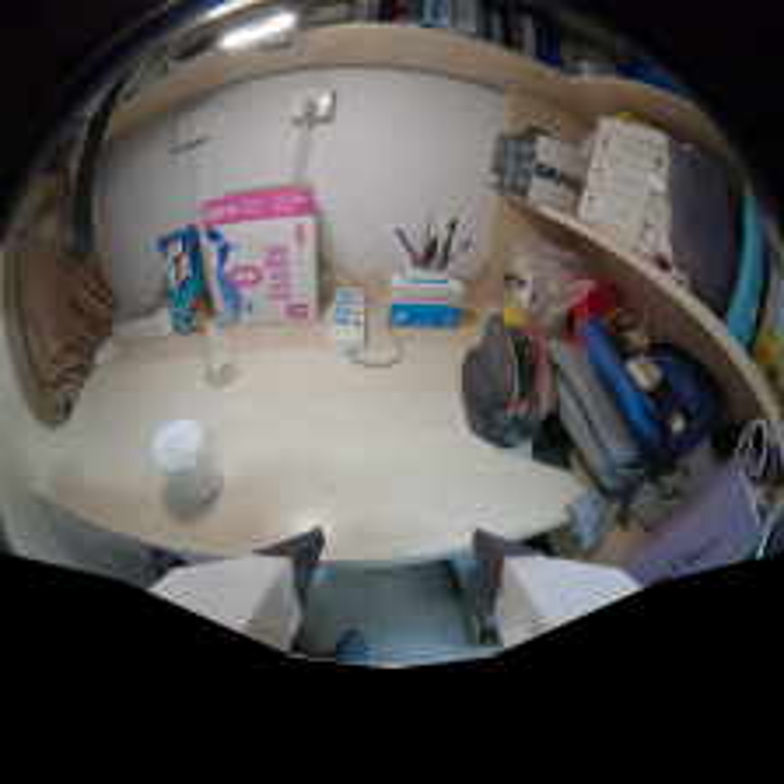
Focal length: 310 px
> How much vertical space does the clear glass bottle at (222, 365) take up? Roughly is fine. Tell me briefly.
Its top is 11 cm up.
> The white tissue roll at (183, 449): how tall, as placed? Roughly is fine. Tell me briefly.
Its top is 8 cm up.
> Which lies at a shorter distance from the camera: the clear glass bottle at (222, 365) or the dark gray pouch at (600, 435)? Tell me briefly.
That would be the dark gray pouch.
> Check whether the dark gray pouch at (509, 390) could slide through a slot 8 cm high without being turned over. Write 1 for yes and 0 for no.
0
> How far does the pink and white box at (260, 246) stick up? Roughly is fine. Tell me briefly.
I'd say 27 cm.
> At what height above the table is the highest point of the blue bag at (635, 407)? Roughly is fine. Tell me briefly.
It reaches 17 cm.
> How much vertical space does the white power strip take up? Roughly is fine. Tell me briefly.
I'd say 4 cm.
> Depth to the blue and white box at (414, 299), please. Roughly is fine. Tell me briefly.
About 58 cm.
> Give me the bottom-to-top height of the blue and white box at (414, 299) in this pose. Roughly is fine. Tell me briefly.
It's 10 cm tall.
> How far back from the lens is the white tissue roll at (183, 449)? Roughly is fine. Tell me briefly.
The white tissue roll at (183, 449) sits about 27 cm away.
